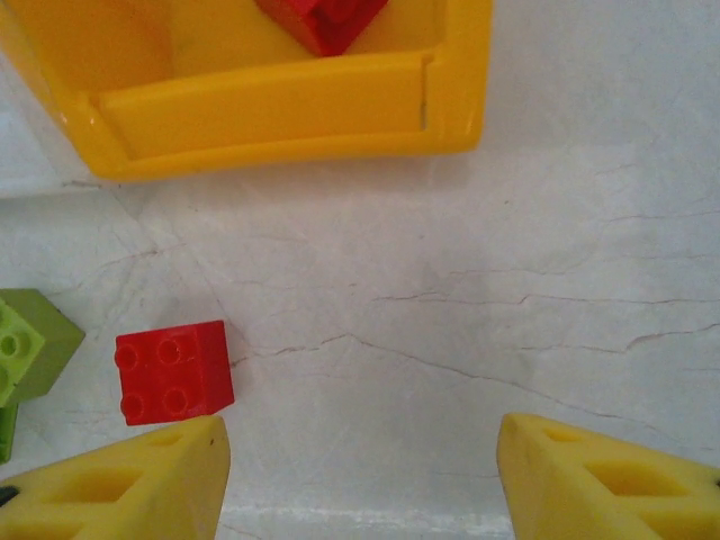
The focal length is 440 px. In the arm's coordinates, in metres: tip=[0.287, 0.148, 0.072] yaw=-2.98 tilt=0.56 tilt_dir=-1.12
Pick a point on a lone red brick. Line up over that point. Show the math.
Lone red brick: pixel (174, 371)
Spot straight below the gripper: (392, 385)
Offset right in the image ~ -0.070 m
Offset up in the image ~ 0.005 m
Image right, in the arm's axes = (cos(yaw), sin(yaw)) = (cos(-2.98), sin(-2.98)) = (-0.987, -0.161)
Image up, in the arm's axes = (-sin(yaw), cos(yaw)) = (0.161, -0.987)
Move = offset right * image right + offset up * image up = -0.070 * (-0.987, -0.161) + 0.005 * (0.161, -0.987) = (0.070, 0.006) m
New position = tip + move = (0.287, 0.148) + (0.070, 0.006) = (0.357, 0.154) m
Distance to move = sqrt(0.070**2 + 0.006**2) = 0.070 m
Lined up already (within 0.02 m)? 0.070 >= 0.02, so no
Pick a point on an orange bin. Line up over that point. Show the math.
Orange bin: pixel (281, 113)
Spot straight below the gripper: (392, 385)
Offset right in the image ~ -0.024 m
Offset up in the image ~ 0.080 m
Image right, in the arm's axes = (cos(yaw), sin(yaw)) = (cos(-2.98), sin(-2.98)) = (-0.987, -0.161)
Image up, in the arm's axes = (-sin(yaw), cos(yaw)) = (0.161, -0.987)
Move = offset right * image right + offset up * image up = -0.024 * (-0.987, -0.161) + 0.080 * (0.161, -0.987) = (0.037, -0.075) m
New position = tip + move = (0.287, 0.148) + (0.037, -0.075) = (0.324, 0.073) m
Distance to move = sqrt(0.037**2 + (-0.075)**2) = 0.084 m
Lined up already (within 0.02 m)? 0.084 >= 0.02, so no
